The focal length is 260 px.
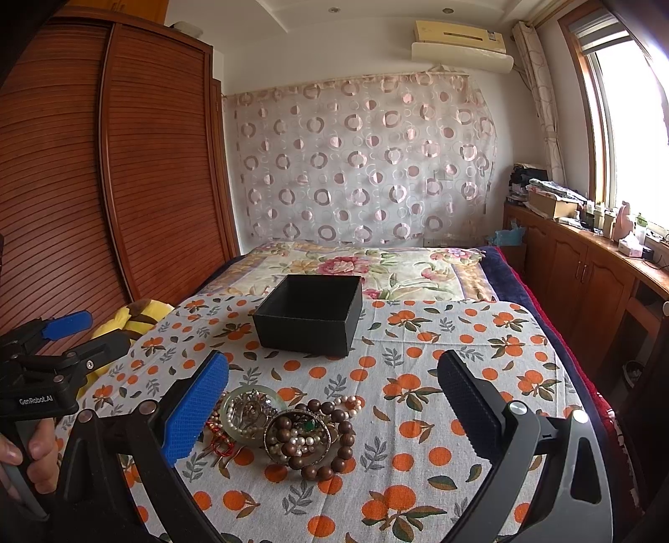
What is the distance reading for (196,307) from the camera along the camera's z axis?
47.9 cm

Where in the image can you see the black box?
(310, 318)

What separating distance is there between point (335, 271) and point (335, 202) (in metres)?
1.08

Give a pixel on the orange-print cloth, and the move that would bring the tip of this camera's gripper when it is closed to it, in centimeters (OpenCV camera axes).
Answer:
(418, 376), offset (9.9, 7.4, 14.6)

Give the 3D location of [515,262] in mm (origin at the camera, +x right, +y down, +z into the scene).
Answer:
(1337, -145, 1539)

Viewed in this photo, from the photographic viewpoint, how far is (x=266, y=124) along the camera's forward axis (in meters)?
1.93

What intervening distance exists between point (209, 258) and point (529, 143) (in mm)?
2633

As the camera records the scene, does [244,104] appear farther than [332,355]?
Yes

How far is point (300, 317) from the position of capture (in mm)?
432

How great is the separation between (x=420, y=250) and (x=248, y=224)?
5.492ft

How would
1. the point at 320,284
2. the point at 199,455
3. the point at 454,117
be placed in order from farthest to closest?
1. the point at 454,117
2. the point at 320,284
3. the point at 199,455

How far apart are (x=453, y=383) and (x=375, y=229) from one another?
217.1 cm

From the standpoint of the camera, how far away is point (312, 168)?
205.0 centimetres

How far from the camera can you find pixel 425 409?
23.3cm

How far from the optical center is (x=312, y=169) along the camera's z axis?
205.2 centimetres

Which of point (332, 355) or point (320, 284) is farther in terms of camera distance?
point (320, 284)

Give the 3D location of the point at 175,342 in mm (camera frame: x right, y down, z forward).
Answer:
(-267, 102, 369)

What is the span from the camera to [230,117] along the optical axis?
1930 mm

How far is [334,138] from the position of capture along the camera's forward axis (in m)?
1.90
